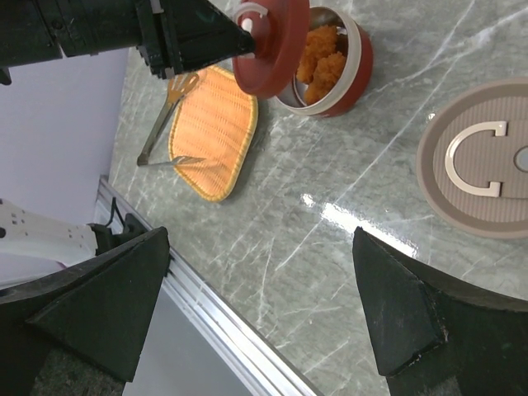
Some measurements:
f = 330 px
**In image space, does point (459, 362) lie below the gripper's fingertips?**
Yes.

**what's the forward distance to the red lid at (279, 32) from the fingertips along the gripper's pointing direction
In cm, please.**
20.4 centimeters ahead.

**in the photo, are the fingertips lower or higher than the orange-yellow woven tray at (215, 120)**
In the photo, the fingertips appear lower than the orange-yellow woven tray at (215, 120).

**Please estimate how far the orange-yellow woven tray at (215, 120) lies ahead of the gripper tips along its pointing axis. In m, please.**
0.356 meters or so.

